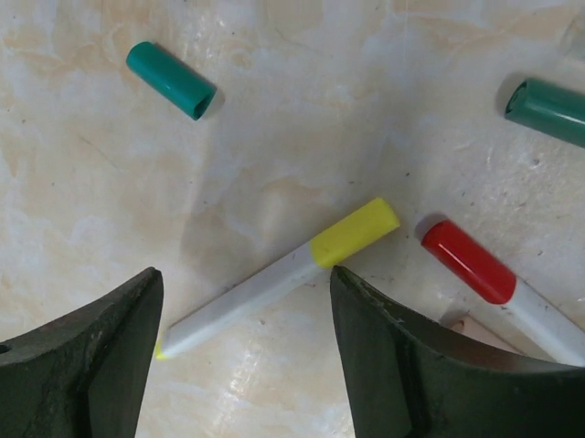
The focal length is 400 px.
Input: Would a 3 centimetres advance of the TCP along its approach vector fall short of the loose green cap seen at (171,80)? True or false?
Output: True.
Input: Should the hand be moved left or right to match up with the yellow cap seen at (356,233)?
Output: right
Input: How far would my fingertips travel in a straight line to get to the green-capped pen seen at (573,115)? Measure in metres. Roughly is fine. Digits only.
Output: 0.11
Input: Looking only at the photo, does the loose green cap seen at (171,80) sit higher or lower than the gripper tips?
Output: Higher.
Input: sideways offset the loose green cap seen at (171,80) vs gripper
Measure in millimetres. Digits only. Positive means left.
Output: +25
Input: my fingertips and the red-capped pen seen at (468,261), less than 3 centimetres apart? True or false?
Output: False.
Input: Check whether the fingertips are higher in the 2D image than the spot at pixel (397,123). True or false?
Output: False.
